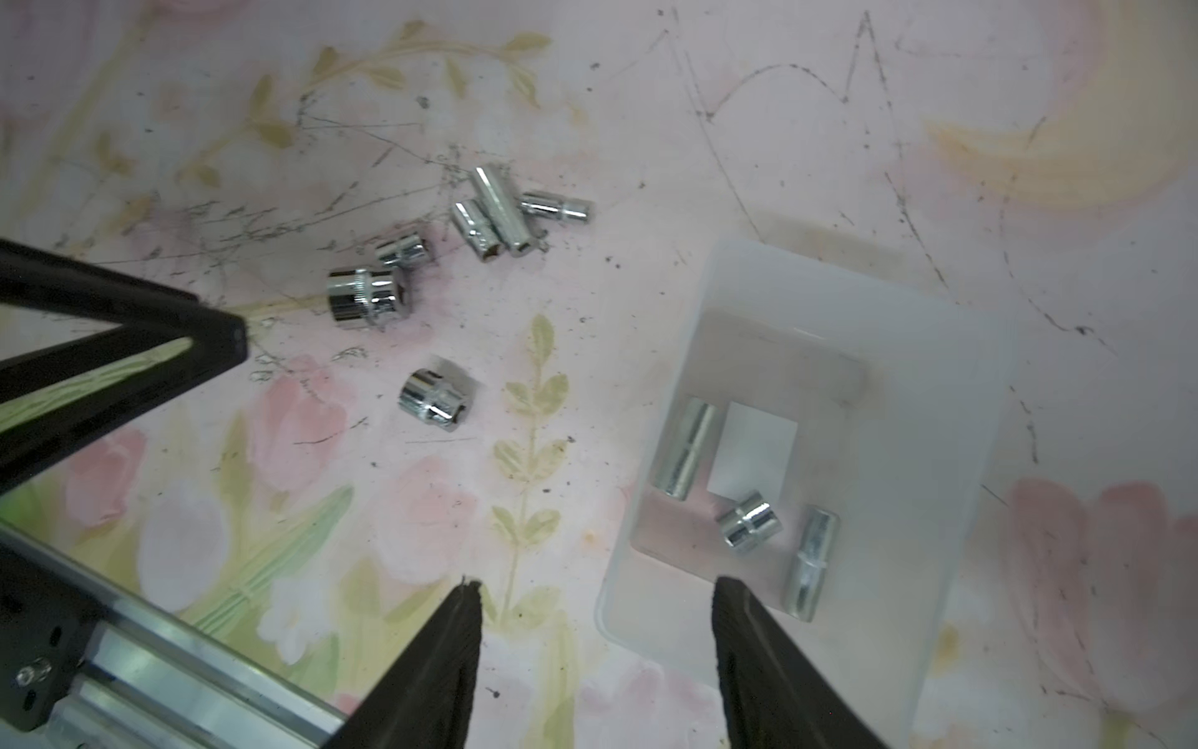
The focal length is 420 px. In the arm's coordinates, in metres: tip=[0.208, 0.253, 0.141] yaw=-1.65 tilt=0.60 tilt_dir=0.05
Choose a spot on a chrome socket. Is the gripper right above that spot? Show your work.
Chrome socket: pixel (434, 401)
Going straight down, the gripper lands at: (616, 503)
Offset right in the picture ≈ -0.092 m
Offset up in the picture ≈ 0.049 m
Picture right, in the arm's axes = (cos(yaw), sin(yaw)) = (cos(-1.65), sin(-1.65)) = (-0.079, -0.997)
Picture up, in the arm's axes = (-sin(yaw), cos(yaw)) = (0.997, -0.079)
Move = offset right * picture right + offset up * picture up = -0.092 * (-0.079, -0.997) + 0.049 * (0.997, -0.079) = (0.056, 0.088) m
Goal = tip + move = (0.208, 0.253) + (0.056, 0.088) = (0.264, 0.341) m
Length of the move = sqrt(0.056^2 + 0.088^2) = 0.104 m
Lined up (within 0.02 m)? 0.104 >= 0.02, so no
